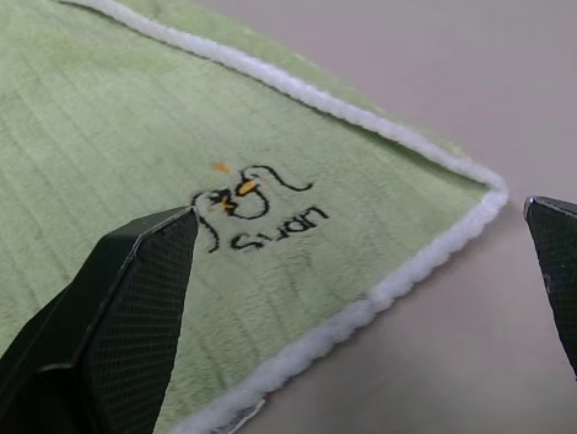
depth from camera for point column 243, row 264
roughly 17.0 cm
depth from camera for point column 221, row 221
roughly 18.3 cm
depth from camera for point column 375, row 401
roughly 14.2 cm
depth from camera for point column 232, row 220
roughly 18.3 cm
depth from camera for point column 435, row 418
roughly 13.7 cm
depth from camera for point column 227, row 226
roughly 18.2 cm
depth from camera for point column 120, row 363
roughly 6.8 cm
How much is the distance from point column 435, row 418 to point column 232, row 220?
roughly 9.5 cm
